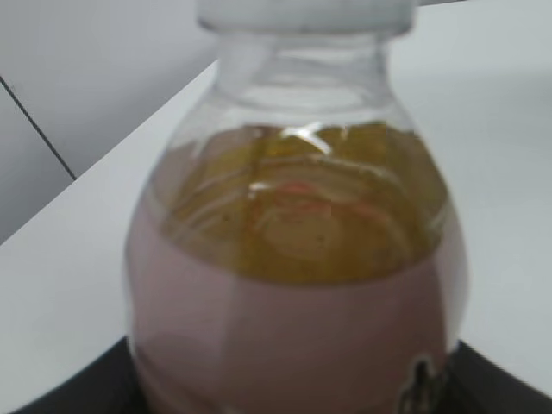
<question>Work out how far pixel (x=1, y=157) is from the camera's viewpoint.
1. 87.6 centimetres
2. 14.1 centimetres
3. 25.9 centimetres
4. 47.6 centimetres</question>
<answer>4</answer>
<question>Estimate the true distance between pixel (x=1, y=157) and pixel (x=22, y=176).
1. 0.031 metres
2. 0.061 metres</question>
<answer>1</answer>
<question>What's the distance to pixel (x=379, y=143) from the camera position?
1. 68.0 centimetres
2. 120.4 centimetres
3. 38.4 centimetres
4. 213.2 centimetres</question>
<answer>3</answer>
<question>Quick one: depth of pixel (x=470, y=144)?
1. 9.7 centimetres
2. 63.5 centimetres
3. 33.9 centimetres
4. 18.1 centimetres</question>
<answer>3</answer>
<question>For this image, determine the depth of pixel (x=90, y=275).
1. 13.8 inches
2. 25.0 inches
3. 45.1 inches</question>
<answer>1</answer>
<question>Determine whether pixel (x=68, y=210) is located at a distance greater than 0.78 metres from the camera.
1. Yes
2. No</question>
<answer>2</answer>
